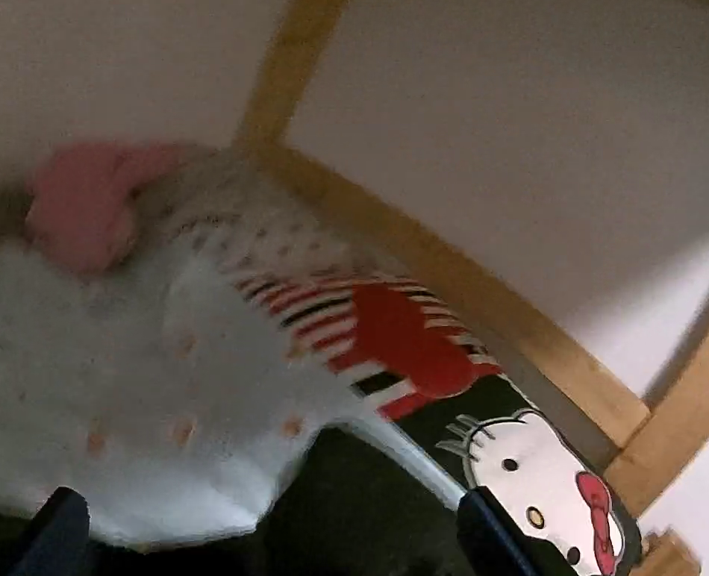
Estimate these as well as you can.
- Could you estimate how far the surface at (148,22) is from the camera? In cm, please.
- approximately 88.1 cm
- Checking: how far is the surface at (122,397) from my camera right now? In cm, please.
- approximately 46.1 cm
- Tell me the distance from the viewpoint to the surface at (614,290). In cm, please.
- approximately 70.3 cm
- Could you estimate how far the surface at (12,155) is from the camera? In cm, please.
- approximately 77.7 cm
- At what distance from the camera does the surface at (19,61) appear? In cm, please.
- approximately 70.1 cm
